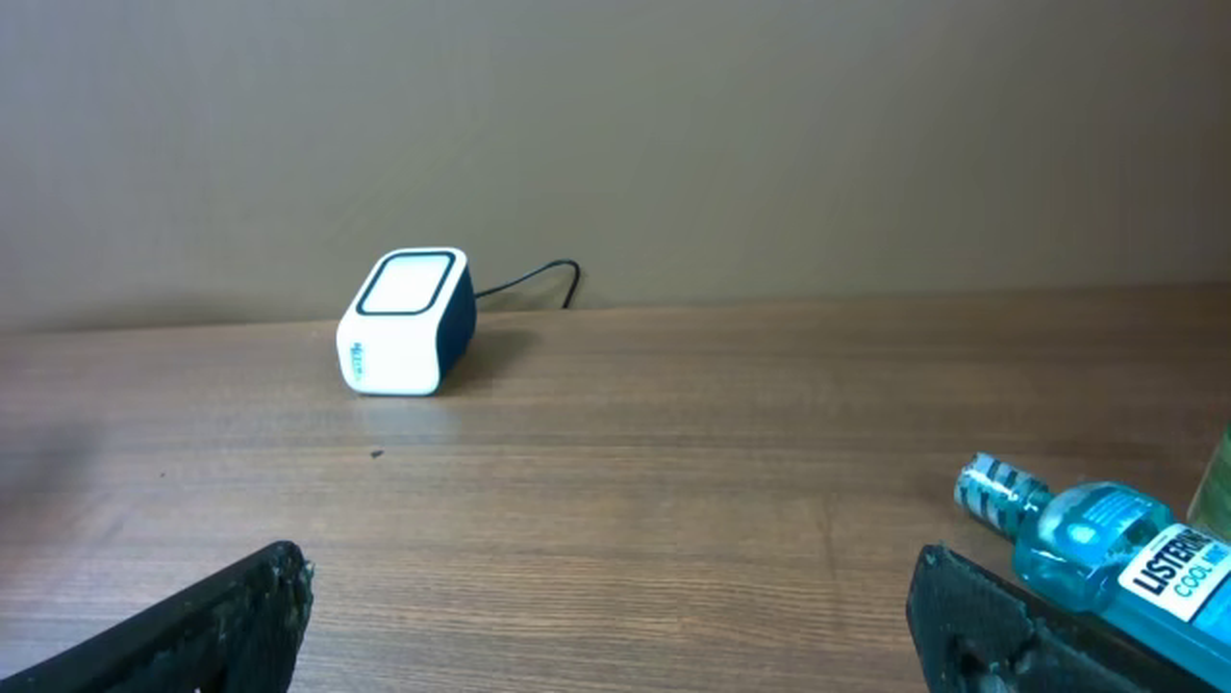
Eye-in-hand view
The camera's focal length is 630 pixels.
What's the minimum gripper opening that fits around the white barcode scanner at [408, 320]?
About 0.111 m across.
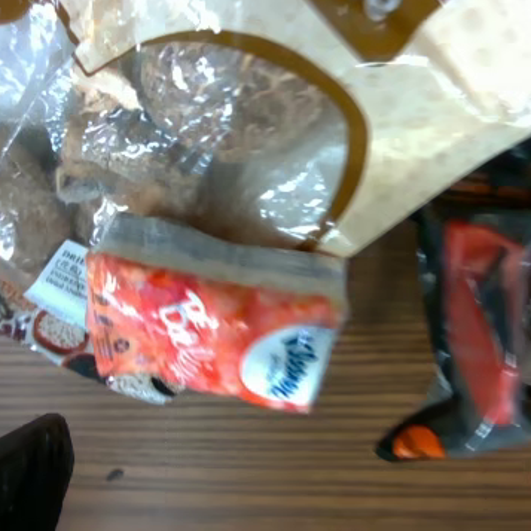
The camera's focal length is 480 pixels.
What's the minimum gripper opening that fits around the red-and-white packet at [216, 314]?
About 0.043 m across.
